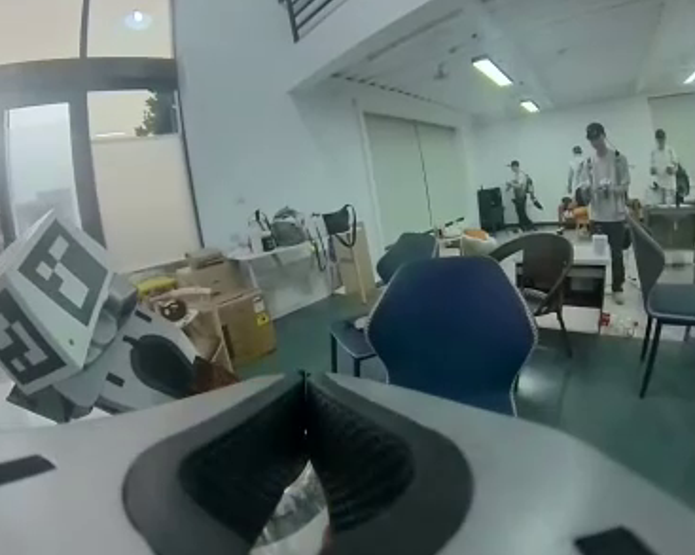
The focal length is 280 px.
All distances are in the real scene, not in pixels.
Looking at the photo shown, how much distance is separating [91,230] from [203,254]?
1190mm

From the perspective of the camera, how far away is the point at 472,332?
81.9cm

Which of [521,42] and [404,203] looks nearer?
[521,42]

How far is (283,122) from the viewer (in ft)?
10.28

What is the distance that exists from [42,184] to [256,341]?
2.57 metres

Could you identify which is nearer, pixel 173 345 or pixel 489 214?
pixel 173 345

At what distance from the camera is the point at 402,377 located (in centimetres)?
96.1

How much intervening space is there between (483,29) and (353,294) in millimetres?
3664

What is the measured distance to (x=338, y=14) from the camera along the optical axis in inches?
87.23

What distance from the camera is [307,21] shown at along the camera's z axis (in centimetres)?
268.5

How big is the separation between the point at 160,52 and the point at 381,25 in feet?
8.18

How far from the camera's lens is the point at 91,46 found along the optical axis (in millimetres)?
1664

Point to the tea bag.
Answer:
(285, 546)

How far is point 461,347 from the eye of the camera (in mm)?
840

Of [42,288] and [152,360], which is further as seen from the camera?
[152,360]

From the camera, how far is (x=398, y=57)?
122.37 inches

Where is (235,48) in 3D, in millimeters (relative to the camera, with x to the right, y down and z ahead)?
(-1246, -2658, 2518)

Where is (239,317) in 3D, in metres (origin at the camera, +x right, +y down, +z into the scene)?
(-0.867, 0.343, 2.248)
